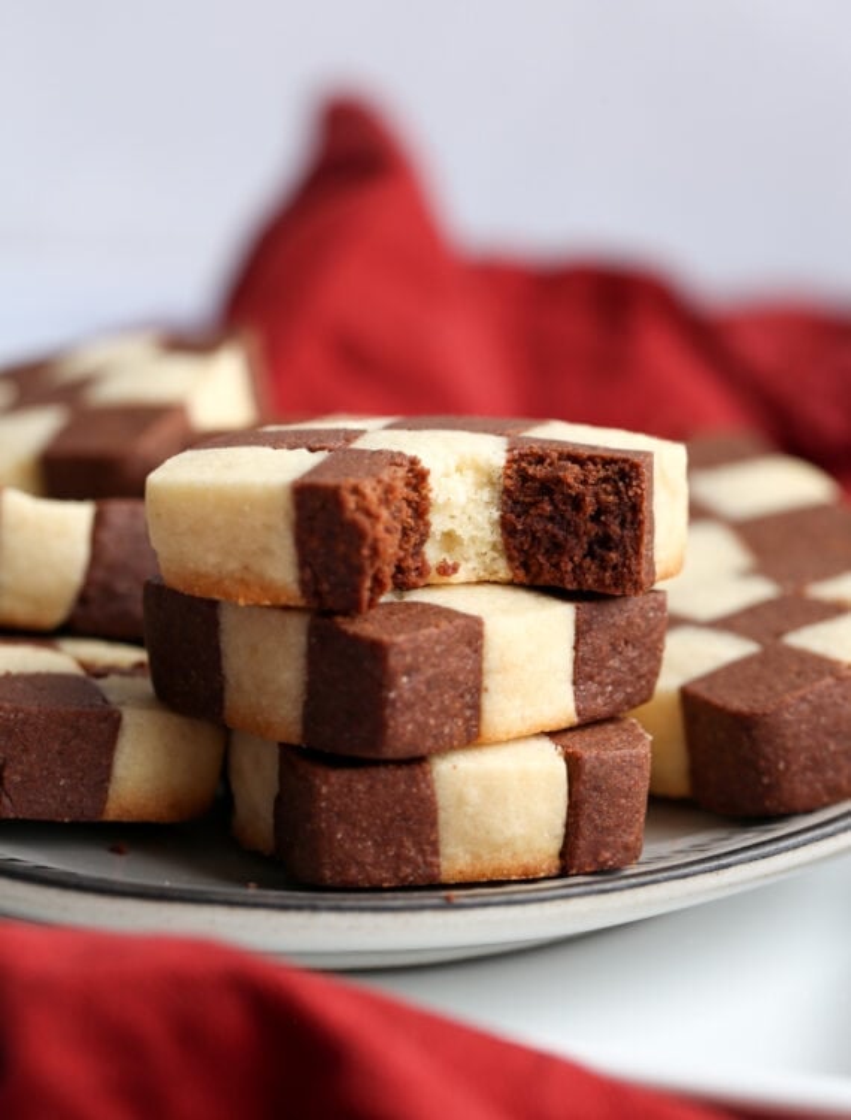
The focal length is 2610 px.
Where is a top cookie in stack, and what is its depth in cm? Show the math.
Pixel: (415, 511)
Opposite edges: (151, 520), (684, 502)
Apparent size = sqrt((684 - 151)^2 + (520 - 502)^2) = 533 px
True size ≈ 5.9 cm
Depth = focal length * true size / apparent size = 2610 * 5.9 / 533 = 28.9 cm
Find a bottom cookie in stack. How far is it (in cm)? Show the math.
Pixel: (447, 808)
Opposite edges: (235, 817), (644, 802)
Apparent size = sqrt((644 - 235)^2 + (817 - 802)^2) = 409 px
True size ≈ 4.5 cm
Depth = focal length * true size / apparent size = 2610 * 4.5 / 409 = 28.7 cm
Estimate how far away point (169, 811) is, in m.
0.303
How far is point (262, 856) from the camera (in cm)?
30.1
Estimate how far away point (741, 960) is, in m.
0.293
